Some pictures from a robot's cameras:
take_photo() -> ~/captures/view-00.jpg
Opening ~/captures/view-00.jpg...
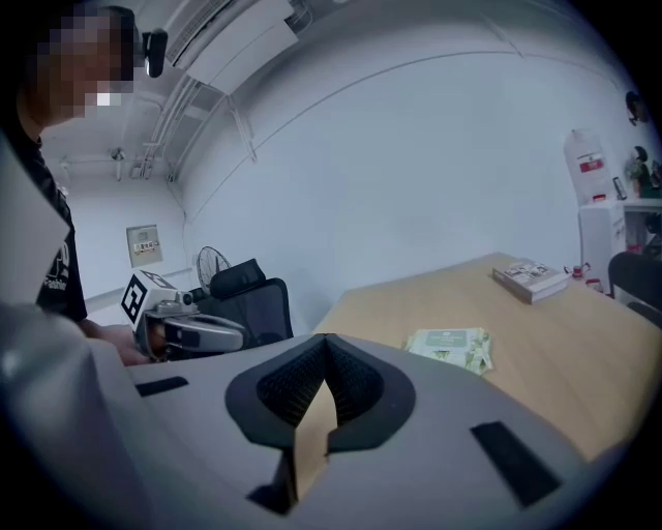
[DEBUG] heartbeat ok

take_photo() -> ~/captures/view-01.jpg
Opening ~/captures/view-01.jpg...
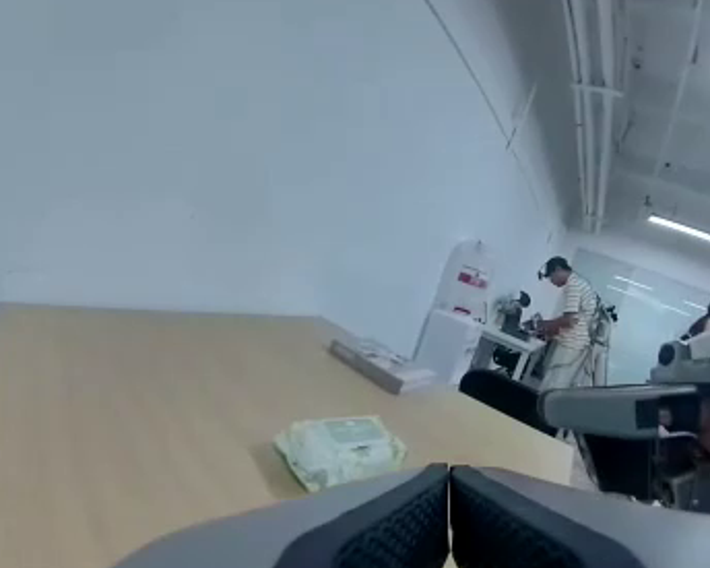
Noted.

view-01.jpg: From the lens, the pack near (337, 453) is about 0.382 meters away.
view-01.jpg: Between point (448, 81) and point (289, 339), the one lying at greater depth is point (448, 81).
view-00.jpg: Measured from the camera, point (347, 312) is 0.726 meters away.
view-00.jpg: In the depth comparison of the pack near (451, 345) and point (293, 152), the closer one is the pack near (451, 345).
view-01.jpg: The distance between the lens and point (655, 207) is 3.072 meters.
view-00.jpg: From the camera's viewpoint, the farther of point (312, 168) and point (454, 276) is point (312, 168).
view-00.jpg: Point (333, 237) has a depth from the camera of 1.043 meters.
